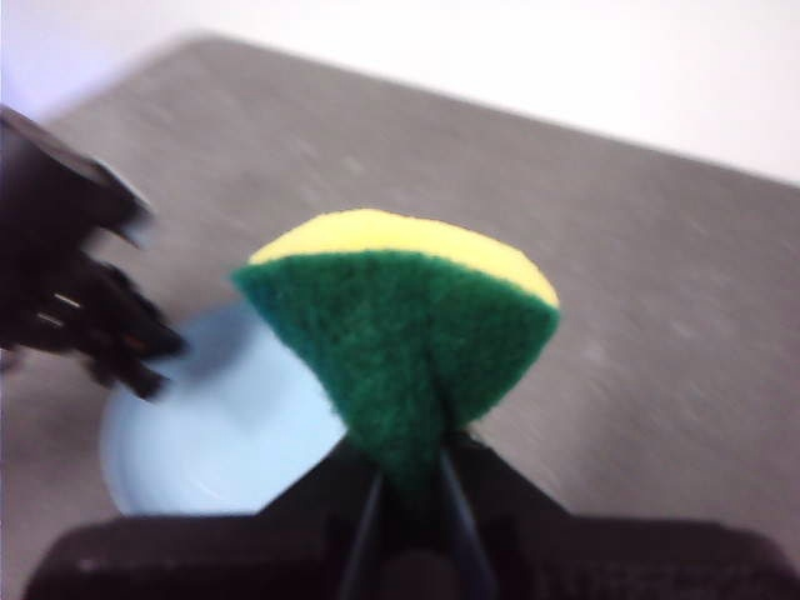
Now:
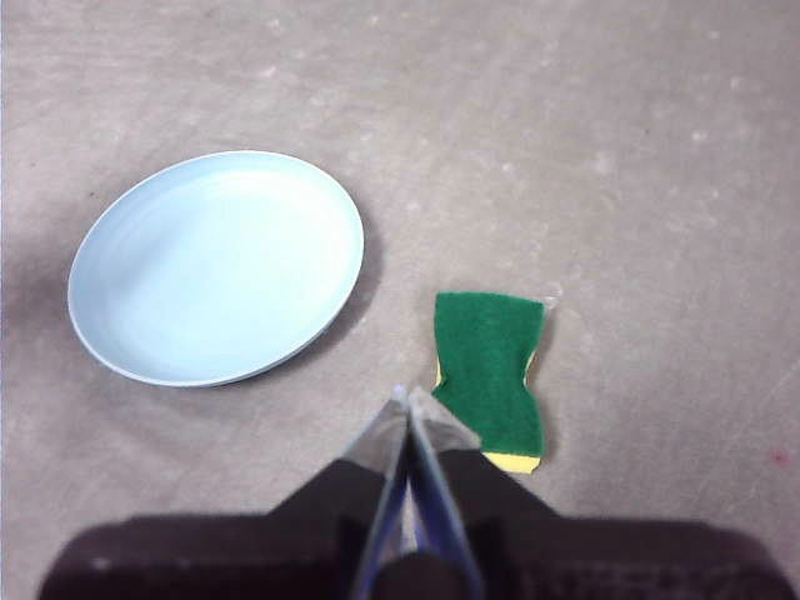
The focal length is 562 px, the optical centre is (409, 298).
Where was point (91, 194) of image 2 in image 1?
hidden
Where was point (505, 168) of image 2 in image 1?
hidden
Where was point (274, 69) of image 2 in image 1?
hidden
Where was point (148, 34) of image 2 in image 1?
[193, 195]
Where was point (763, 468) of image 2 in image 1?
out of view
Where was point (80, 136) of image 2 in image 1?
hidden
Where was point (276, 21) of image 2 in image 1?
[310, 191]
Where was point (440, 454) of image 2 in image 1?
on the gripper
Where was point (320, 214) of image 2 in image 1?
hidden
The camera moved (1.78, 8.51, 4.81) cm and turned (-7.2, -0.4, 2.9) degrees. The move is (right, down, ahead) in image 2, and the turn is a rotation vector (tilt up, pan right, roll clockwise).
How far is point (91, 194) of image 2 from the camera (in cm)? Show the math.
Same point in image 1: hidden, so can't triangulate
Estimated depth ~ 45.7 cm
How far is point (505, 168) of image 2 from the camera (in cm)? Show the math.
Same point in image 1: hidden, so can't triangulate
Estimated depth ~ 45.2 cm
